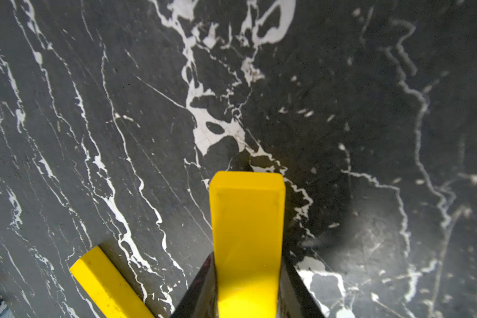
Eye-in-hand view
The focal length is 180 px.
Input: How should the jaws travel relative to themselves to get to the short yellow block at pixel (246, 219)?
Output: 0.00 metres to the left, 0.04 metres up and 0.01 metres back to reach the short yellow block at pixel (246, 219).
